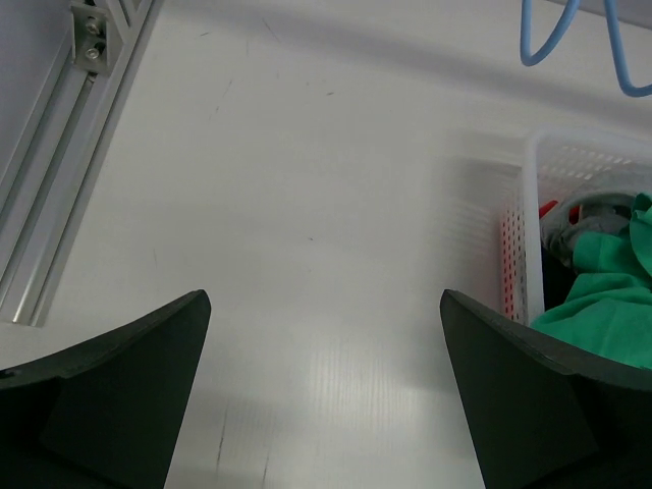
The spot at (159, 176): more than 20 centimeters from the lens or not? Yes.
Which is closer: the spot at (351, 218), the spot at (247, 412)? The spot at (247, 412).
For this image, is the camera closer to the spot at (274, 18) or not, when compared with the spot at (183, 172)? No.
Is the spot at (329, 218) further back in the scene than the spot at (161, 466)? Yes.
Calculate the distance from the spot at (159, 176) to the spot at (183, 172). 2.4 centimeters.
